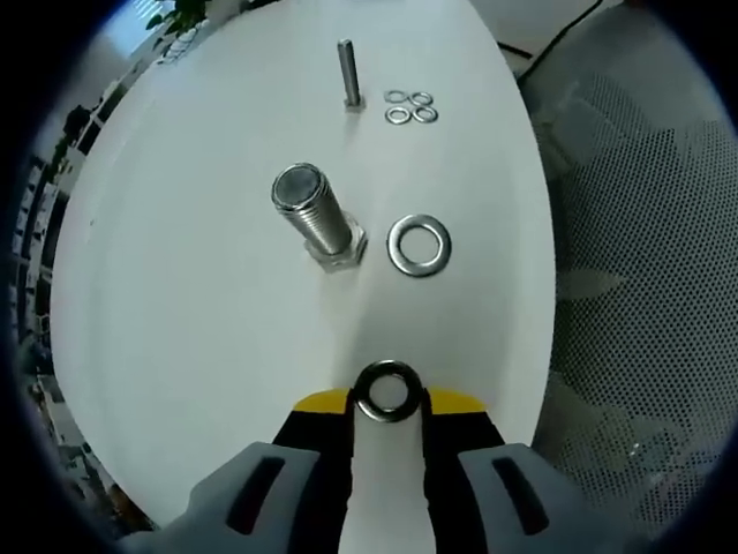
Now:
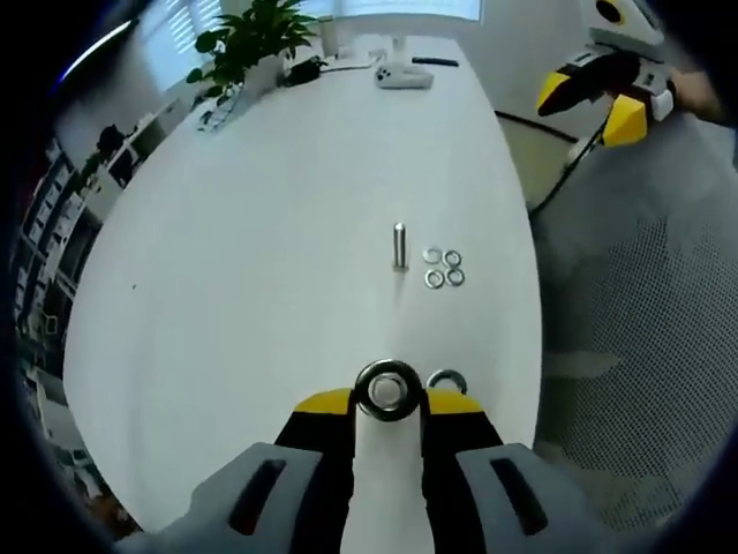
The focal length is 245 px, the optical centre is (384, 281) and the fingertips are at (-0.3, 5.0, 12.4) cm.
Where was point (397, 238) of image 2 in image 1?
[343, 57]
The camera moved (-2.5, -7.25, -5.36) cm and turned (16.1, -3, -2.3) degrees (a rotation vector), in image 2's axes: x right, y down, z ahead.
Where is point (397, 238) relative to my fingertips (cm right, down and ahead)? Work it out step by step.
In image 1: (343, 57)
Lens distortion: too large to triangulate
Estimated depth ≈ 19.3 cm
Right of the camera = (x − centre x) × depth ÷ focal length = (397 − 384) × 19.3 ÷ 245 = 1.0 cm
Down from the camera = (y − centre y) × depth ÷ focal length = (238 − 281) × 19.3 ÷ 245 = -3.4 cm
Offset = (right, down, depth) − fingertips = (1.0, -3.4, 19.3) − (-0.3, 5.0, 12.4) = (1.3, -8.4, 6.9) cm
Between the fingers? no
